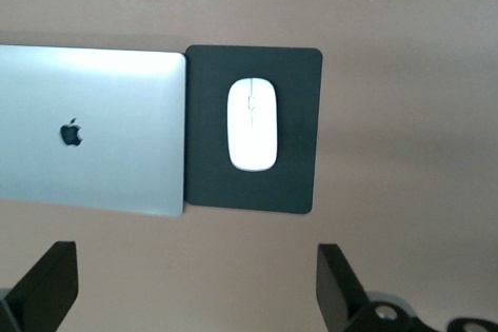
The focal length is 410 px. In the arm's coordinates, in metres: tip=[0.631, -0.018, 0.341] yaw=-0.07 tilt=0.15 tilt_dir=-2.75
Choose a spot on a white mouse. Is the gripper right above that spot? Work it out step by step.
White mouse: pixel (253, 104)
Going straight down, the gripper lands at: (251, 119)
Gap right in the image ≈ 0.003 m
Gap up in the image ≈ 0.017 m
Image right, in the arm's axes = (cos(yaw), sin(yaw)) = (cos(-0.07), sin(-0.07)) = (0.998, -0.070)
Image up, in the arm's axes = (-sin(yaw), cos(yaw)) = (0.070, 0.998)
Move = gap right × image right + gap up × image up = 0.003 × (0.998, -0.070) + 0.017 × (0.070, 0.998) = (0.004, 0.017) m
Target = tip + move = (0.631, -0.018) + (0.004, 0.017) = (0.635, -0.001) m
Length of the move = √(0.004² + 0.017²) = 0.017 m
Lined up (within 0.02 m)? 0.017 < 0.02, so yes
